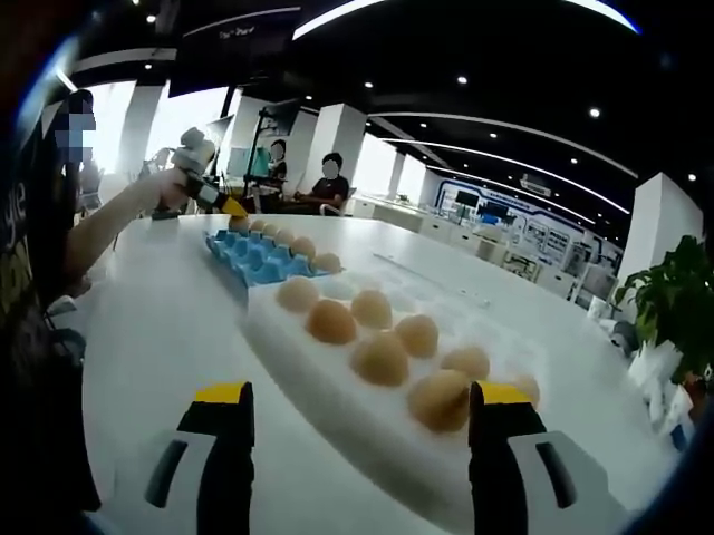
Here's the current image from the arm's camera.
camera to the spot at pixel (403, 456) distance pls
The z-distance from the camera to the spot at pixel (403, 456) is 10.5 centimetres.

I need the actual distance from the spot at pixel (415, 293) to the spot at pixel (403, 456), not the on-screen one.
From the spot at pixel (415, 293) to the spot at pixel (403, 456) it is 23.0 centimetres.

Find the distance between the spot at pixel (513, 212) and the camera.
Along the camera's viewing axis, the spot at pixel (513, 212) is 627.8 centimetres out.

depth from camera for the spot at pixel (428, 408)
The camera sees the spot at pixel (428, 408) at a depth of 11.9 centimetres.

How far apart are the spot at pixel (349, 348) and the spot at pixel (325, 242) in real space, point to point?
Measured in 3D, the distance from the spot at pixel (349, 348) to the spot at pixel (325, 242) is 44.5 centimetres.

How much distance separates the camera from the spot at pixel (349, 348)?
Looking through the camera, the spot at pixel (349, 348) is about 17.4 centimetres away.

